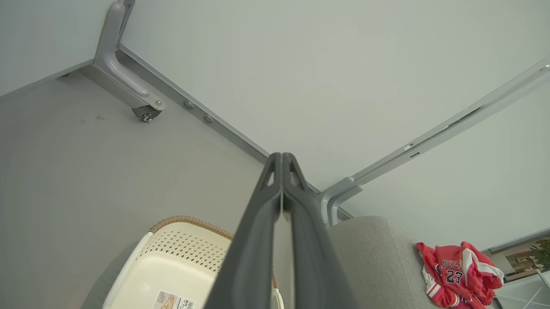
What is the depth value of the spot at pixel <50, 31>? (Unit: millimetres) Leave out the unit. 348
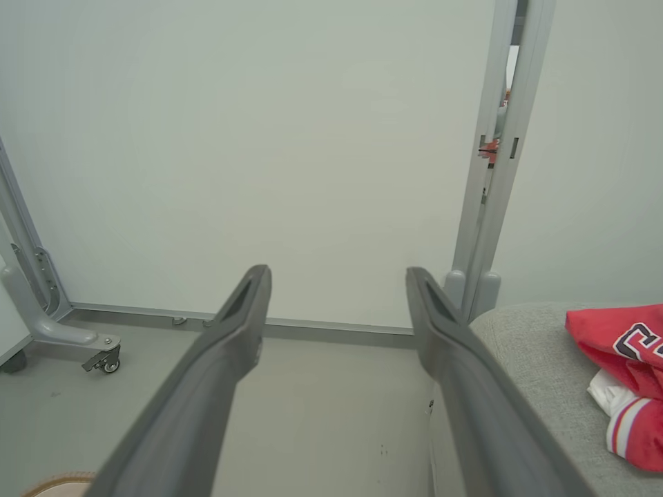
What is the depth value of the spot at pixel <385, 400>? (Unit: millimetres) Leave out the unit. 669
